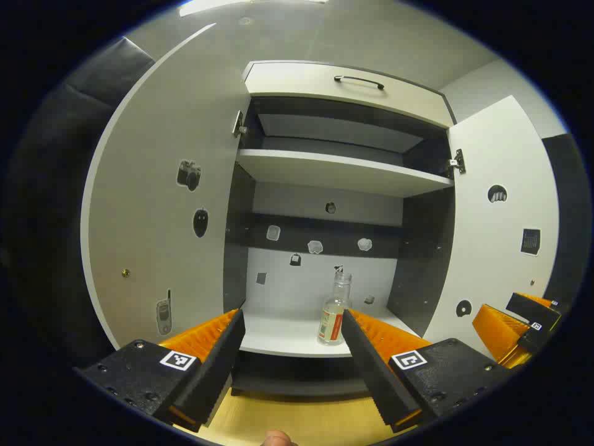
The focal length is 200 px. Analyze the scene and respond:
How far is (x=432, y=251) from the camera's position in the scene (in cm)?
40.3

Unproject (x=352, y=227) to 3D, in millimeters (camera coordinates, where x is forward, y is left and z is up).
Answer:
(601, -173, -14)

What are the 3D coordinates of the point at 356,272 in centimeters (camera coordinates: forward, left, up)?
(59.4, -19.2, -18.0)

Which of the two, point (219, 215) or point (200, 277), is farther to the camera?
point (219, 215)

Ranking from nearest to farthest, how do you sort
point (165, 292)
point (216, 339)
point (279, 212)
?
point (216, 339)
point (165, 292)
point (279, 212)

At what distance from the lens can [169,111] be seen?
123mm

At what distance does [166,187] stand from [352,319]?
0.204 m

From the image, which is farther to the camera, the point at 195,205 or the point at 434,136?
the point at 434,136

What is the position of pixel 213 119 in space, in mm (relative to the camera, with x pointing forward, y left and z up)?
(211, 110, 156)

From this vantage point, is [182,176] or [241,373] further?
[241,373]

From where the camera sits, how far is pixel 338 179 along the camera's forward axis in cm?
47.7

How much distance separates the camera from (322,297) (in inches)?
23.21

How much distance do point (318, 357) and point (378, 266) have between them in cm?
38.4

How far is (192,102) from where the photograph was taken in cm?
15.3

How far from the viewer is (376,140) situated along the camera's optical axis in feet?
1.675

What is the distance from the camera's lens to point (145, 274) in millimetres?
124

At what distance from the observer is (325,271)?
0.594 meters

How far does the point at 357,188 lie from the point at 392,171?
202 mm

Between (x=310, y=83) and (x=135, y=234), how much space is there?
0.422m

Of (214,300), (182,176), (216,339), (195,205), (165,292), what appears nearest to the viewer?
(216,339)

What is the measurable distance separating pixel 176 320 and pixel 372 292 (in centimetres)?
59.5

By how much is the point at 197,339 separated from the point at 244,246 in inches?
18.02

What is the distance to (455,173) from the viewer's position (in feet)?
1.051
